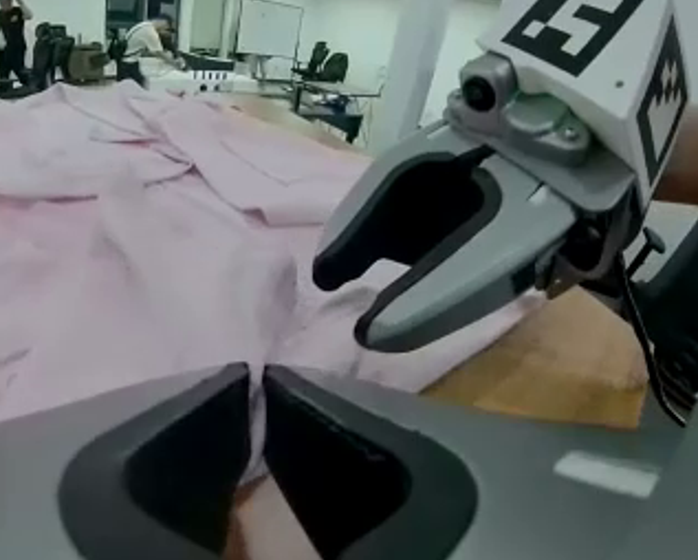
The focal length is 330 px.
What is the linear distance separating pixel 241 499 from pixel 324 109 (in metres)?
1.977

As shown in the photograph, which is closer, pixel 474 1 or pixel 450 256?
pixel 450 256

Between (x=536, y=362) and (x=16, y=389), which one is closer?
(x=16, y=389)

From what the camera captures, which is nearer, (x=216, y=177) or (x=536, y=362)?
(x=536, y=362)

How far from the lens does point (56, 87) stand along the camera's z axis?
44.2 centimetres

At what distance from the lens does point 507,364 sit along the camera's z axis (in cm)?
27.3

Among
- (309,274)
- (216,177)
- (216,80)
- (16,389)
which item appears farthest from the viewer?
(216,80)

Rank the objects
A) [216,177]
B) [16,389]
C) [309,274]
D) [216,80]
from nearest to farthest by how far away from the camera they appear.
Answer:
[16,389]
[309,274]
[216,177]
[216,80]

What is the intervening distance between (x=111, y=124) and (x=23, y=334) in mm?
437

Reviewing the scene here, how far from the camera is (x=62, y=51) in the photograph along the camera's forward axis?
7.174 feet

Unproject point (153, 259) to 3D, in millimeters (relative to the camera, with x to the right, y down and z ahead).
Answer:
(-148, -12, 226)

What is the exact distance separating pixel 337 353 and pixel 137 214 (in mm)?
216

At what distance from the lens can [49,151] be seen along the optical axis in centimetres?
29.2

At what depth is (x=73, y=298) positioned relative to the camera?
6.81 inches

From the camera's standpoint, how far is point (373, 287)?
289 mm

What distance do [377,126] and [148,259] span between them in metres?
2.252

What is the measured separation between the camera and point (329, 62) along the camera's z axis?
5.448 m

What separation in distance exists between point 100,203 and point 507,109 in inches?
13.05

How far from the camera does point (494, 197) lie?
142mm

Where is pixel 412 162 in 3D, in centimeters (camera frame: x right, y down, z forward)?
(3.6, -6.1, 17.4)

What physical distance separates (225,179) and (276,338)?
9.04 inches

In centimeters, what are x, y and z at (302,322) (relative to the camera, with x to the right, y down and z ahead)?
(-3.1, 3.0, 23.4)

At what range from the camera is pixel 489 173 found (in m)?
0.148
